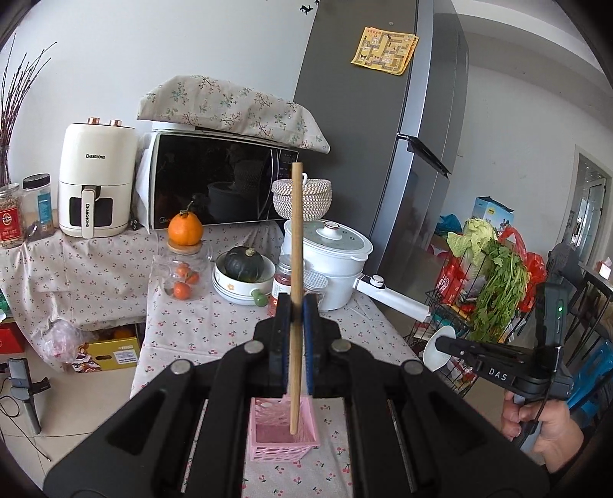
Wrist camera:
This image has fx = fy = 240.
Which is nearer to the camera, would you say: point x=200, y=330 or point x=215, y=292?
point x=200, y=330
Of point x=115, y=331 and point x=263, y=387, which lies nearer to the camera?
point x=263, y=387
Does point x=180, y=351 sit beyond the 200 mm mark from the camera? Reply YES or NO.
YES
